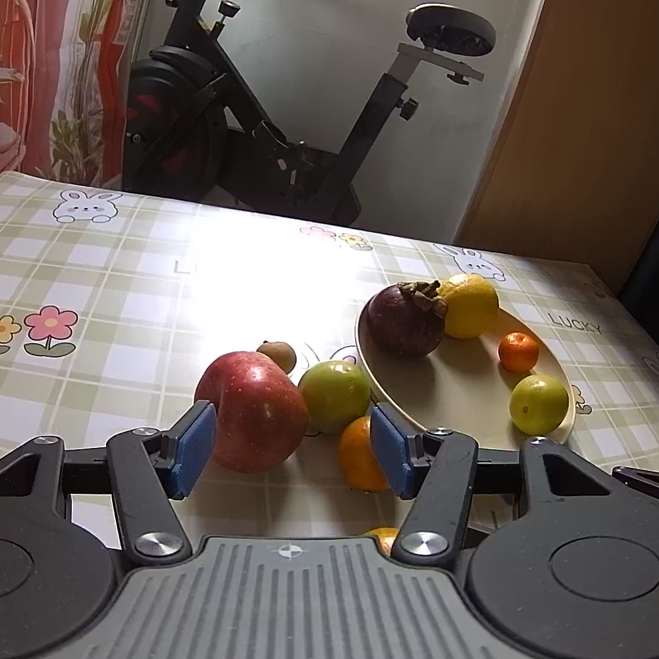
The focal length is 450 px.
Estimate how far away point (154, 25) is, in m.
1.26
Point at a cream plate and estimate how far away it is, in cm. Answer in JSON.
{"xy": [459, 388], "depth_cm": 33.2}
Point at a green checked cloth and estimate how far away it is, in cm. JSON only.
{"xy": [77, 315], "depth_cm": 31.4}
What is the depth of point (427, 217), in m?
1.42
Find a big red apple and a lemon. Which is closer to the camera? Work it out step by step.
Big red apple: at (261, 410), depth ≈ 21.7 cm
Lemon: at (469, 296), depth ≈ 35.6 cm
Comparison: 21.7 < 35.6
Closer: big red apple
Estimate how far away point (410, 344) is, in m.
0.32
